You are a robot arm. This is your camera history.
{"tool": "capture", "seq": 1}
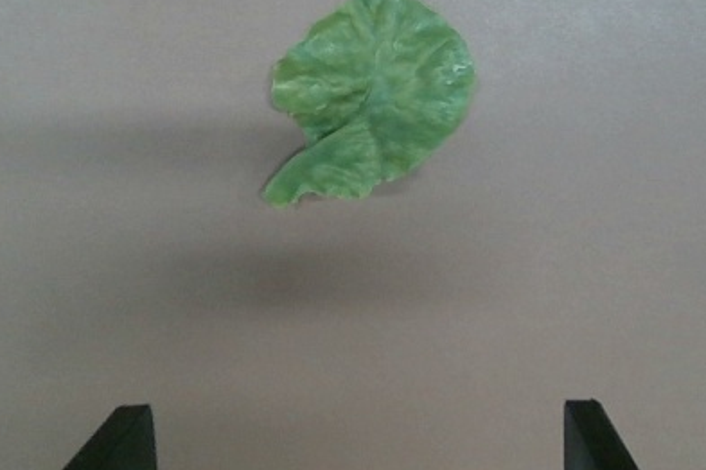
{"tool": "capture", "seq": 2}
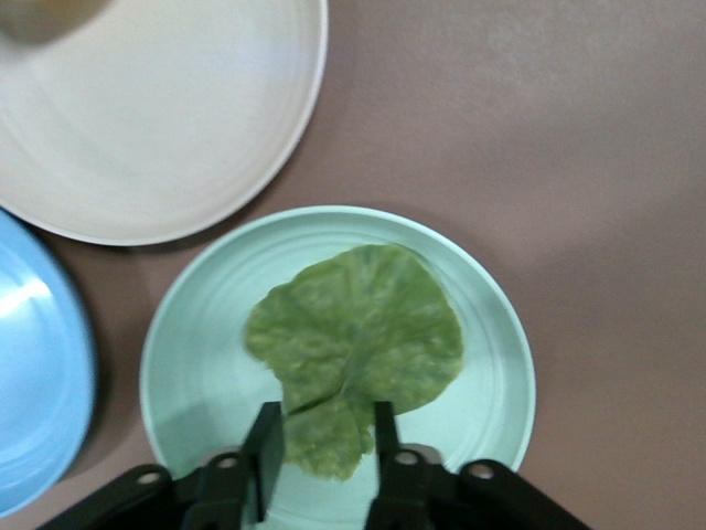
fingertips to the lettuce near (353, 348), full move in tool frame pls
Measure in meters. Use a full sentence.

Seen from the gripper's frame, the fingertips reach the lettuce near (353, 348) by moving 0.010 m right, 0.013 m up and 0.052 m forward.

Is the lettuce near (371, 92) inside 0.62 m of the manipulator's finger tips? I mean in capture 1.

yep

